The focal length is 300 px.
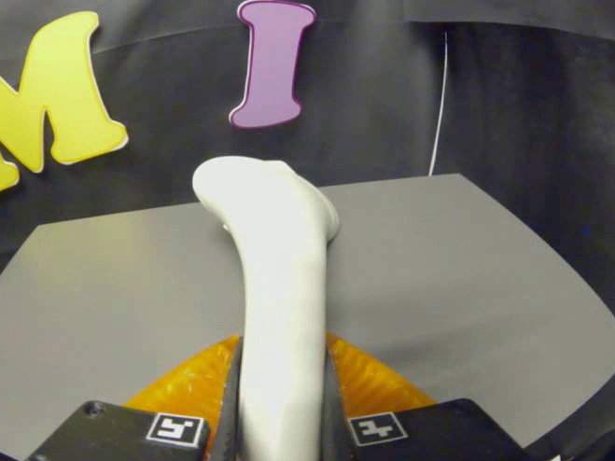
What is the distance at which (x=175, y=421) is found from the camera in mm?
62

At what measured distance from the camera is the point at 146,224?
0.260m

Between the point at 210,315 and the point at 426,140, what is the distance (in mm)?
591

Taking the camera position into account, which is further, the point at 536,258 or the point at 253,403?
the point at 536,258

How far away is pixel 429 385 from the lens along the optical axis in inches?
5.10

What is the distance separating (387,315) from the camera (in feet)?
0.573

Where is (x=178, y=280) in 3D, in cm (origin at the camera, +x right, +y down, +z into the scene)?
(-9.2, 4.2, 19.9)

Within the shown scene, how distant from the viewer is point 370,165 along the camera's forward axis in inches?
24.17

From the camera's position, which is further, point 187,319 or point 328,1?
point 328,1

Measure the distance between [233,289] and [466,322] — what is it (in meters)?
0.155

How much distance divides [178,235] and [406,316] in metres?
0.197

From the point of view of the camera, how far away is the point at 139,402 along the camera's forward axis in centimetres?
7.3

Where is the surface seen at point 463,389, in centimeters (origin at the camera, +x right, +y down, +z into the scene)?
(8.7, 9.9, 12.4)

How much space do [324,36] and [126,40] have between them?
348mm

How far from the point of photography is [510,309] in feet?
0.552

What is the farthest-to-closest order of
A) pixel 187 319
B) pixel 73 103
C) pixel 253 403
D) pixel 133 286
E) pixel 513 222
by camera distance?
pixel 73 103 → pixel 513 222 → pixel 133 286 → pixel 187 319 → pixel 253 403

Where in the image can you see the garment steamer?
(276, 300)

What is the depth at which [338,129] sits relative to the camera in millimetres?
556
